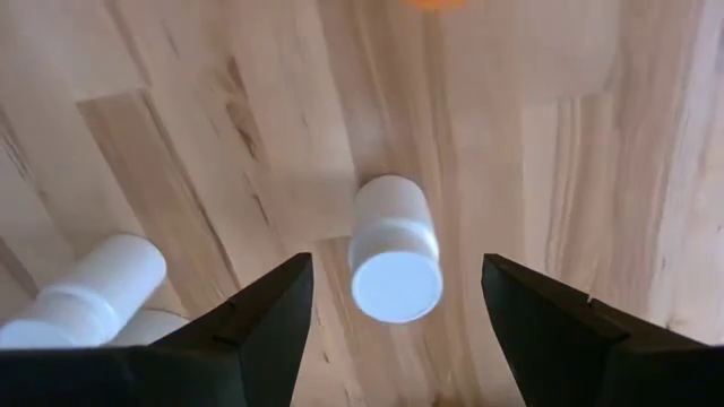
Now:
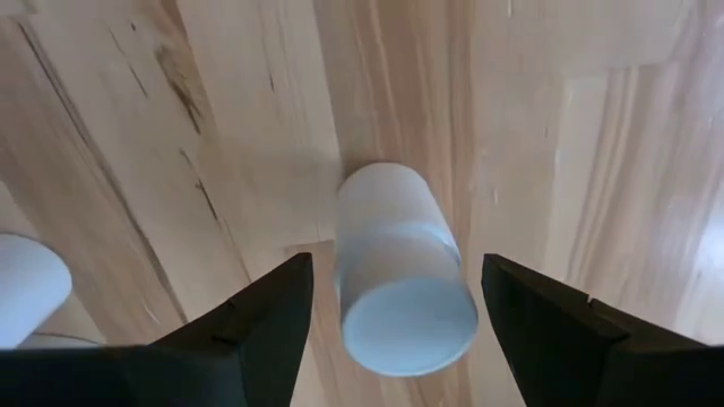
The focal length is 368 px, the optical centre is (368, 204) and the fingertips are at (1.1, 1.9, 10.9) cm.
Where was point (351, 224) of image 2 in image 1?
[360, 219]
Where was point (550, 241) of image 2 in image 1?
[526, 236]
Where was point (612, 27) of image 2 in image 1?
[555, 69]
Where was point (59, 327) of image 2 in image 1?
[159, 302]
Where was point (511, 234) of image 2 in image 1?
[493, 230]
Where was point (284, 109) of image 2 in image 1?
[314, 140]
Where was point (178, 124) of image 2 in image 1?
[240, 154]
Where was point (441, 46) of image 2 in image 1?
[425, 89]
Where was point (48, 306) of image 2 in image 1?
[150, 287]
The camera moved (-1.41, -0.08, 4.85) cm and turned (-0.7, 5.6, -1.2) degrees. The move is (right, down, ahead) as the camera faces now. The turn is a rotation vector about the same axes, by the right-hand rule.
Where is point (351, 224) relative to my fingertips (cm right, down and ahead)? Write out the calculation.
In image 1: (360, 219)
Lens distortion: small
Without the rotation = (360, 219) rotated by (0.7, -5.6, 1.2) degrees = (324, 214)
Shift in x = 324 - 351 = -27 px
Pixels from centre = 324 - 368 = -44 px
Depth = (focal length · move right - pixels from centre · move ahead) / shift = (368 · (-1.41) - (-44) · 4.85) / (-27) = (-518.88 - (-213.4)) / (-27) = -305.48 / (-27) = 11.3 cm
Right of the camera = (x - centre x) · depth / focal length = (351 - 368) · 11.3 / 368 = -0.5 cm
Down from the camera = (y - centre y) · depth / focal length = (224 - 204) · 11.3 / 368 = 0.6 cm
Offset = (right, down, depth) - fingertips = (-0.5, 0.6, 11.3) - (1.1, 1.9, 10.9) = (-1.6, -1.3, 0.4) cm
If I closed now, would that point be between the fingertips? maybe
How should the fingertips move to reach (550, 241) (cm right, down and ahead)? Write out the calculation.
In image 1: (526, 236)
Lens distortion: small
Without the rotation = (526, 236) rotated by (0.7, -5.6, 1.2) degrees = (484, 233)
Shift in x = 484 - 550 = -66 px
Pixels from centre = 484 - 368 = 116 px
Depth = (focal length · move right - pixels from centre · move ahead) / shift = (368 · (-1.41) - 116 · 4.85) / (-66) = (-518.88 - 562.6) / (-66) = -1081.48 / (-66) = 16.4 cm
Right of the camera = (x - centre x) · depth / focal length = (550 - 368) · 16.4 / 368 = 8.1 cm
Down from the camera = (y - centre y) · depth / focal length = (241 - 204) · 16.4 / 368 = 1.6 cm
Offset = (right, down, depth) - fingertips = (8.1, 1.6, 16.4) - (1.1, 1.9, 10.9) = (7.0, -0.3, 5.5) cm
If I closed now, would that point be between the fingertips? no
